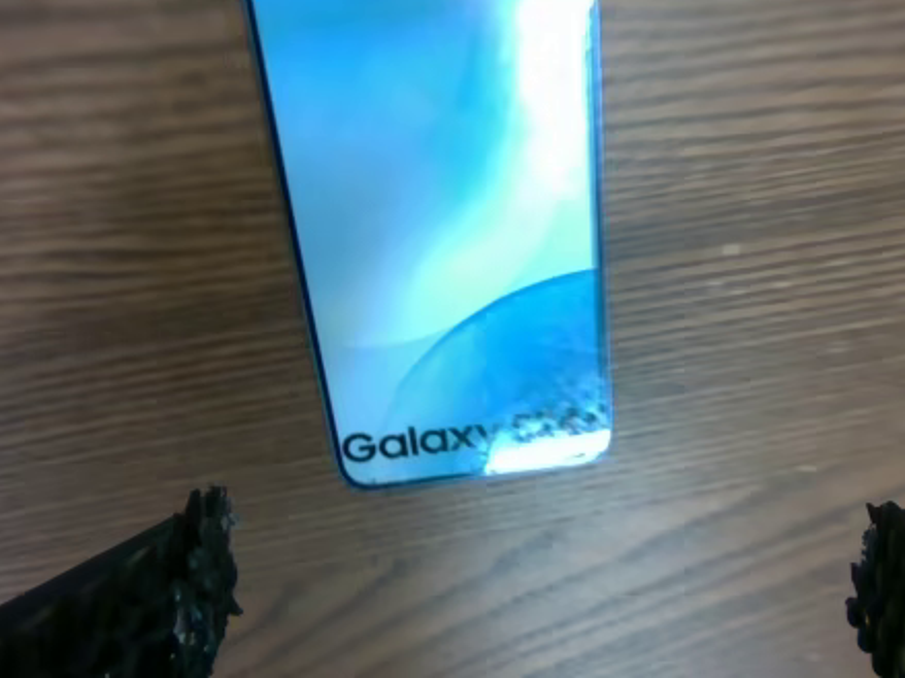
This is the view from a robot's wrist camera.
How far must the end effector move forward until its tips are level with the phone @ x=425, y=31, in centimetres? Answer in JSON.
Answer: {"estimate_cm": 9.1}
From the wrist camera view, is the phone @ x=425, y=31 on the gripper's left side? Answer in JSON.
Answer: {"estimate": true}
